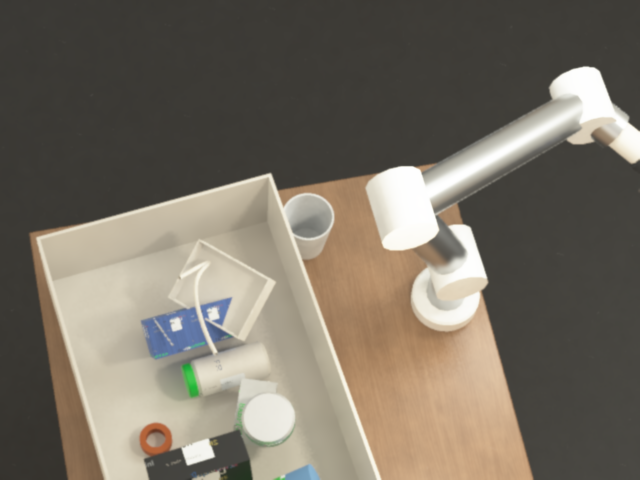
> Tell me the distance from the viewpoint to the jar at pixel (226,369). I need it in feet.
9.4 ft.
> From this vantage point, how far off is the surface at (338,382) (feet)?
9.1 ft.
> How much farther off is the surface at (587,413) than the surface at (274,343) (feet)?
2.5 ft.
> Checking: how far is the box at pixel (185,329) from my camera right now (feet)?
9.3 ft.
> Please tell me the depth of the surface at (416,146) as seen from the camera. I need it in feet.
13.0 ft.
> Report the depth value at the surface at (203,214). I need it in feet.
9.7 ft.
> depth of the surface at (178,226)
I need it in feet.
9.7 ft.
> Please report the distance between the lens and the surface at (552,267). I need it in feet.
12.6 ft.
